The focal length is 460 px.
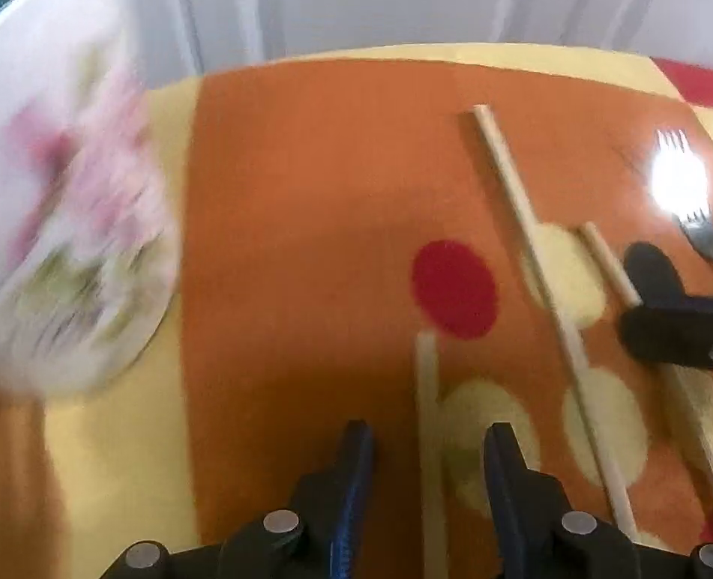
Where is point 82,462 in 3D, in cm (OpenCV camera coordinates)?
(-9.1, 5.2, 12.3)

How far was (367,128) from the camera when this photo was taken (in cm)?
18.1

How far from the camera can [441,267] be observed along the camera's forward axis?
0.500ft

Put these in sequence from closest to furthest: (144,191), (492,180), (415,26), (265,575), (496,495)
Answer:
(265,575), (496,495), (144,191), (492,180), (415,26)

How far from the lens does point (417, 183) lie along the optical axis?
0.168 meters

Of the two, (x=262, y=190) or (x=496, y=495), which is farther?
(x=262, y=190)

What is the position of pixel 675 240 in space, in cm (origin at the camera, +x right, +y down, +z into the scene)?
(13.2, -2.4, 15.9)

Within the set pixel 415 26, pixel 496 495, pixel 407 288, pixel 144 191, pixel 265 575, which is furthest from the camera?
pixel 415 26

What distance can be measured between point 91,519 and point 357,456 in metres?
0.093

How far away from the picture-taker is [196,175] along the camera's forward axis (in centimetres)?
17.1

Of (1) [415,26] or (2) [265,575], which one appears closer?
(2) [265,575]

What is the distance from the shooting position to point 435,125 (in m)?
0.182

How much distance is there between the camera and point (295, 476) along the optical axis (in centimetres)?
12.3

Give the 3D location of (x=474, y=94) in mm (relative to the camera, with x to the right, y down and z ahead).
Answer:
(51, -90, 192)

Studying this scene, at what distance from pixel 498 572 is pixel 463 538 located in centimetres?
1.5

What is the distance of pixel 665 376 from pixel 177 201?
19.0 centimetres

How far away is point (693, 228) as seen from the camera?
6.40 inches

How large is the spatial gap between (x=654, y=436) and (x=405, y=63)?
0.627 feet

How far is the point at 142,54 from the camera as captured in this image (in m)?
0.445

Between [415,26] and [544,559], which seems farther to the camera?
[415,26]

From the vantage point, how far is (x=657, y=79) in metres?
0.212

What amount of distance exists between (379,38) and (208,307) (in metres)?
0.458

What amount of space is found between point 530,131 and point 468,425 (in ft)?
0.425
